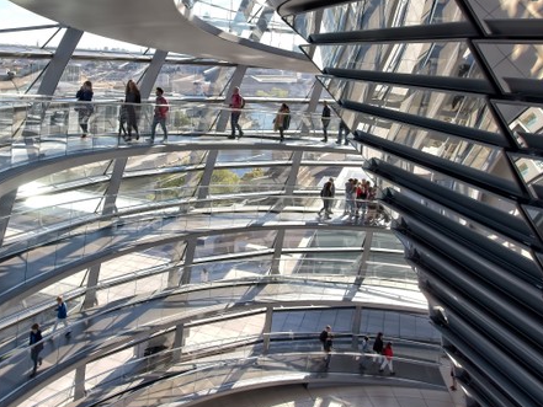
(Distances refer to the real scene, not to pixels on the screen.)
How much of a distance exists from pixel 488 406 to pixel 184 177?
15037 mm

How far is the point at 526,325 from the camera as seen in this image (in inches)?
243

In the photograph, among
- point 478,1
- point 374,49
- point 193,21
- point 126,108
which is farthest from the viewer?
point 126,108

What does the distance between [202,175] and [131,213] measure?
13.6ft

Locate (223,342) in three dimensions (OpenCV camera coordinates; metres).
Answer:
(-1.61, 4.55, 21.21)

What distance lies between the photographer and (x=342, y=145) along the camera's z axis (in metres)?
20.3

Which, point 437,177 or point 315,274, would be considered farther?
point 315,274

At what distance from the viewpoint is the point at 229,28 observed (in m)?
12.7

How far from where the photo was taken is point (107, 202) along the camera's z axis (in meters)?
19.7

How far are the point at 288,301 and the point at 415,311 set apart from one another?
448 centimetres

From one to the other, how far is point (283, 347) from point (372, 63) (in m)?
17.8

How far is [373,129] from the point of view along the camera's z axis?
6.84 meters

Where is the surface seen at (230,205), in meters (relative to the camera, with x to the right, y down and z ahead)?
(-1.42, 0.06, 21.77)

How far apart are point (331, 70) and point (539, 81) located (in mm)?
3234

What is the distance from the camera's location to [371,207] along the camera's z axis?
2052 centimetres

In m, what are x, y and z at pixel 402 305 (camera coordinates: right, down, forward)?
(4.40, 3.42, 22.10)

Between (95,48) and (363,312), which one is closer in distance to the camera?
(95,48)

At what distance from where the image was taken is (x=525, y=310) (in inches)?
222

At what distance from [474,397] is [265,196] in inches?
564

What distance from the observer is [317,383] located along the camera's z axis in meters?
21.1

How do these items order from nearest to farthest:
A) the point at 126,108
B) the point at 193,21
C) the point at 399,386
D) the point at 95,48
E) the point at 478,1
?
1. the point at 478,1
2. the point at 193,21
3. the point at 126,108
4. the point at 95,48
5. the point at 399,386

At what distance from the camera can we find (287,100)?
25.1 metres

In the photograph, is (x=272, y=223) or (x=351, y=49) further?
(x=272, y=223)
